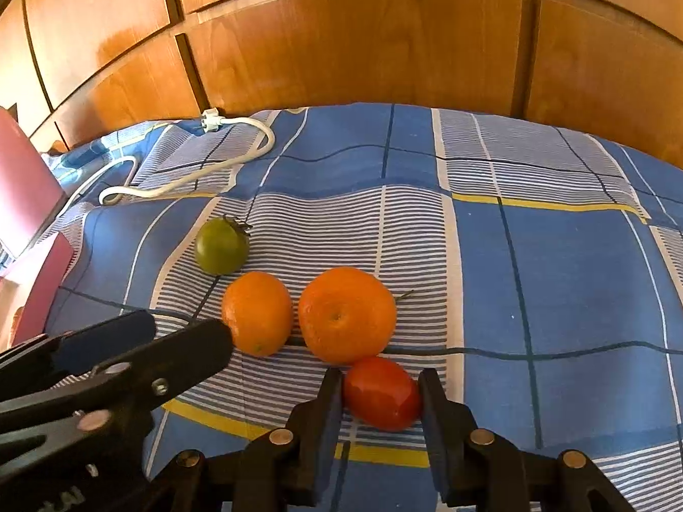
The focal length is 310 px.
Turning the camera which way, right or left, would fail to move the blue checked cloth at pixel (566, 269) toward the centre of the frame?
left
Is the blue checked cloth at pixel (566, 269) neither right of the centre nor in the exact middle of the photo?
no
